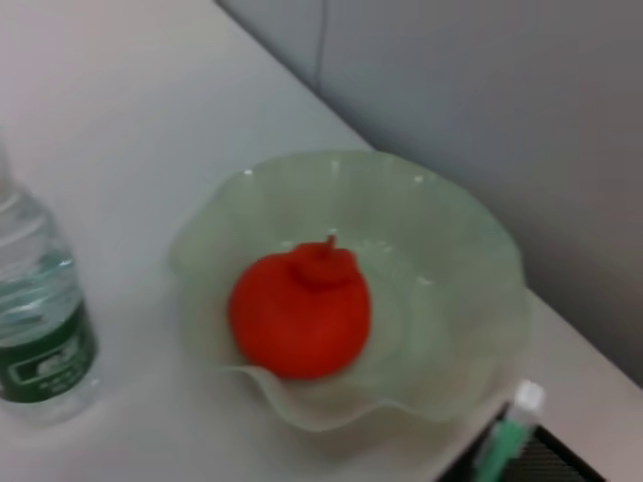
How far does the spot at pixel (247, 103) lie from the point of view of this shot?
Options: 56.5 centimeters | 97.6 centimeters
56.5 centimeters
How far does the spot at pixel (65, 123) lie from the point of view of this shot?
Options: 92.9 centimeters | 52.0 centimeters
52.0 centimeters
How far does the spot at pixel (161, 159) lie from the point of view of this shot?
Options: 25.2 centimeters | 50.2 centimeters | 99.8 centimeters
50.2 centimeters
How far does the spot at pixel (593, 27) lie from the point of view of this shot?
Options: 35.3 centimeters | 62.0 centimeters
35.3 centimeters
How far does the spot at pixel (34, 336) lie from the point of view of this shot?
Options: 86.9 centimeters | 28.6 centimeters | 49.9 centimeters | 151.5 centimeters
28.6 centimeters
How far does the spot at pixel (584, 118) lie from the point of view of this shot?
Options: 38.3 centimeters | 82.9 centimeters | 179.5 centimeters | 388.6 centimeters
38.3 centimeters
